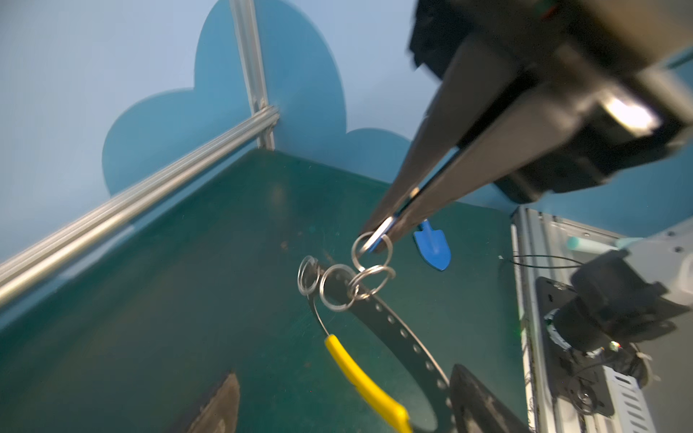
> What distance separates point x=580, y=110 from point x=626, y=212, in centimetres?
approx. 69.8 centimetres
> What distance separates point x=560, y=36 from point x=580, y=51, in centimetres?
approx. 0.8 centimetres
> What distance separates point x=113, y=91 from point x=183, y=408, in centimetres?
approx. 46.1 centimetres
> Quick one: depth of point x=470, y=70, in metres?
approx. 0.084 metres
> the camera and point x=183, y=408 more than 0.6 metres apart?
nope
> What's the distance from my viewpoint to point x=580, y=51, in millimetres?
approx. 75 millimetres
